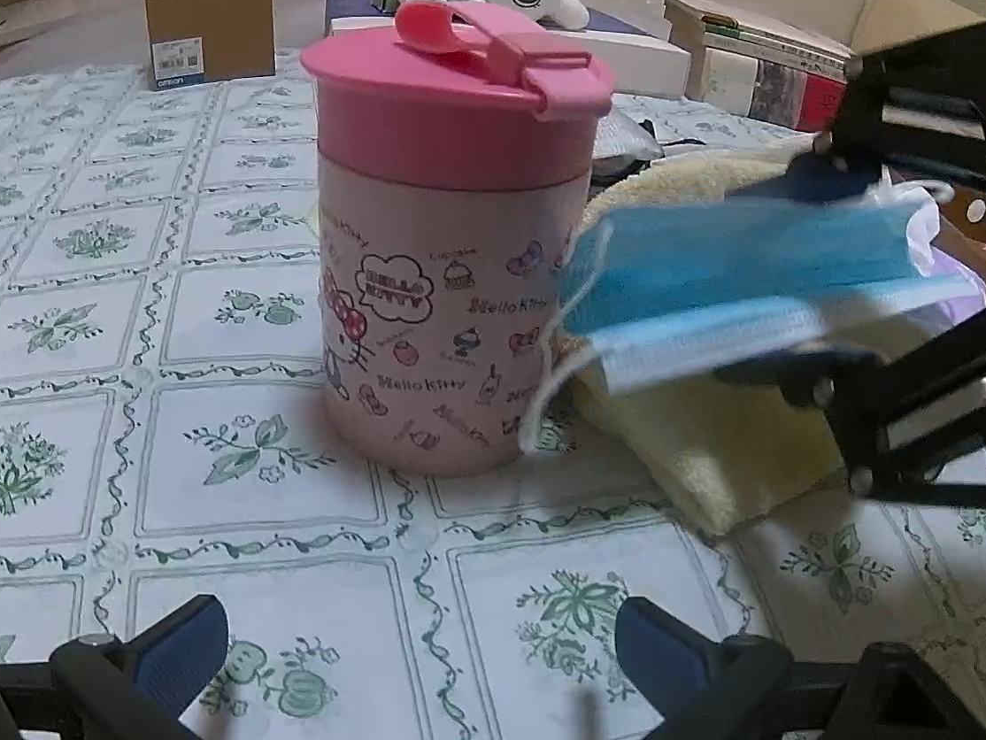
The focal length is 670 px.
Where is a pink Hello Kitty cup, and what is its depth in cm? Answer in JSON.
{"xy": [454, 256], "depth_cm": 17.0}
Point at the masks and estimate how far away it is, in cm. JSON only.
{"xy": [732, 281], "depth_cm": 18.5}
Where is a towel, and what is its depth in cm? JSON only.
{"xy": [732, 440], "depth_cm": 21.0}
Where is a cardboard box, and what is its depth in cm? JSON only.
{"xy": [210, 33], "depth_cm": 50.7}
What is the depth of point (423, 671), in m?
0.174
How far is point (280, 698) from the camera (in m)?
0.166
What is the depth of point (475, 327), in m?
0.186
